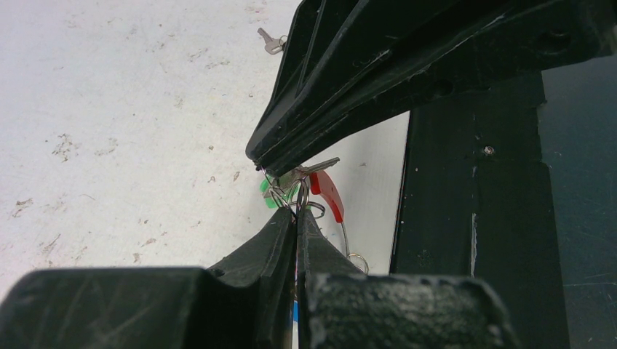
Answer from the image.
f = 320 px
Can you tell me whether the spot at (218, 30) or the spot at (145, 121) is closer to the camera? Answer in JSON. Answer: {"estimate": "spot at (145, 121)"}
Length of the straight line joining the spot at (49, 194) and the spot at (218, 30), in m? Answer in JSON. Answer: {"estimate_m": 0.271}
Could you estimate how far the spot at (551, 120) is from the camera, in m? Answer in JSON. Answer: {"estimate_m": 0.328}
Out of the spot at (49, 194) and the spot at (149, 104), which one is the farther away? Answer in JSON. Answer: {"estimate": "spot at (149, 104)"}
